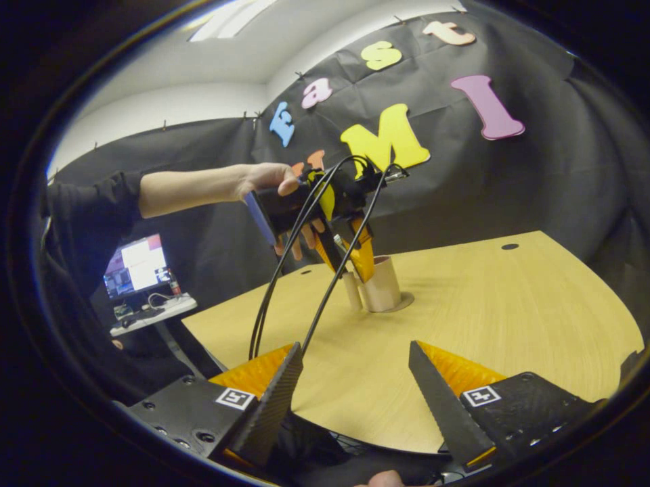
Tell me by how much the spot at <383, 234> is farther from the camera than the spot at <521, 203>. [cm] About 41.2 cm.
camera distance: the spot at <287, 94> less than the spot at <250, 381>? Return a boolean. False
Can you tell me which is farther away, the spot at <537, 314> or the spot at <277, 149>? The spot at <277, 149>.
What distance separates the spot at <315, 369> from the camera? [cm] About 25.2 cm.
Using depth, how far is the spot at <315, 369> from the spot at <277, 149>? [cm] About 142.8 cm.
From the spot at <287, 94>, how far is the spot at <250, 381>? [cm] About 164.5 cm.
